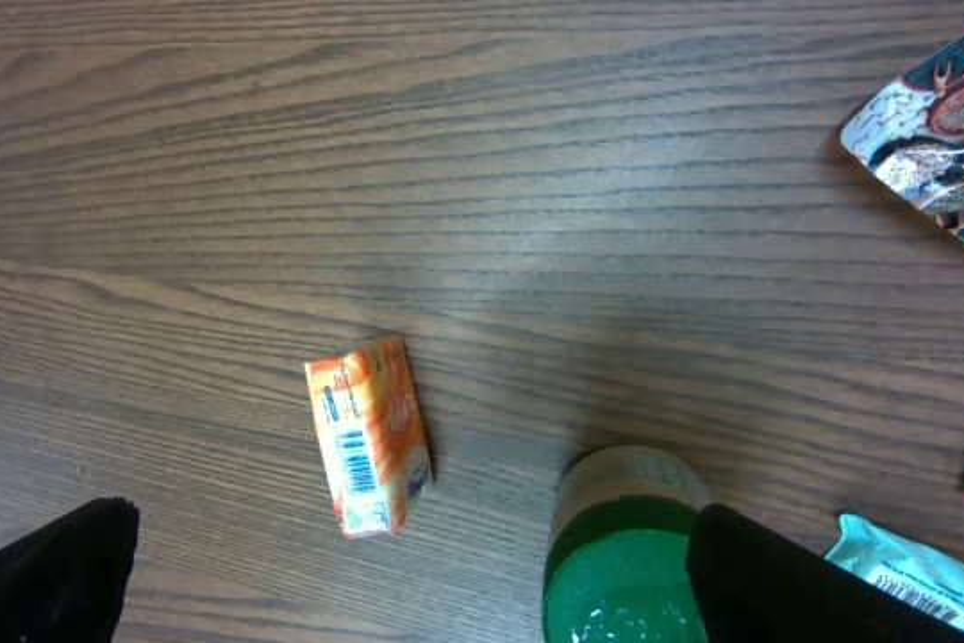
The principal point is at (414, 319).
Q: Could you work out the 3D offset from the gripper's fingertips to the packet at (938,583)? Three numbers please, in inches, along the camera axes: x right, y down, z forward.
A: (7.3, 2.3, 4.2)
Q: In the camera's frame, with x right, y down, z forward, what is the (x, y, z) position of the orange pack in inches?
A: (-0.7, 1.4, 8.9)
